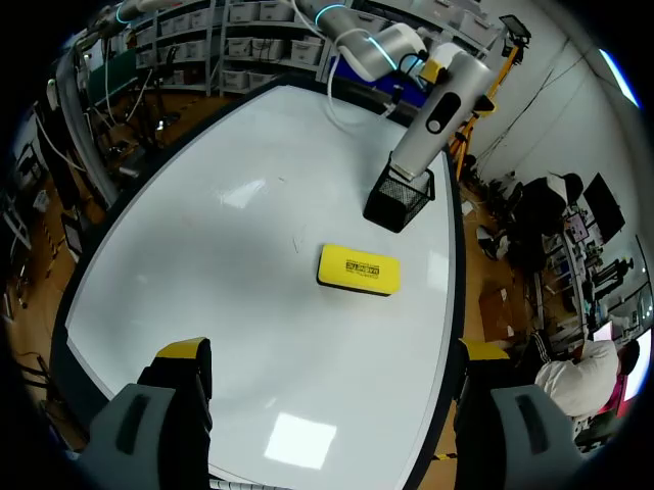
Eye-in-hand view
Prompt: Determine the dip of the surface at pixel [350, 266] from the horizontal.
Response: 8 degrees

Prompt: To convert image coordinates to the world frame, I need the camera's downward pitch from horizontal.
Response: 58 degrees

